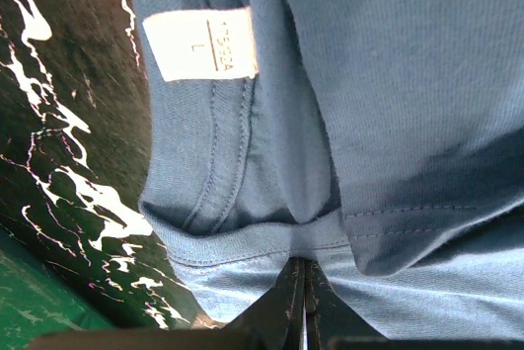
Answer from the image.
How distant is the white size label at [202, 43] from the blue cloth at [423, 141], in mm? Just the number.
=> 53
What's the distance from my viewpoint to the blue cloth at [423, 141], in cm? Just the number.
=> 8.9
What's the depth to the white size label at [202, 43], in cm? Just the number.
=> 7.9
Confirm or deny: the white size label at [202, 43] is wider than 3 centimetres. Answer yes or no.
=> no
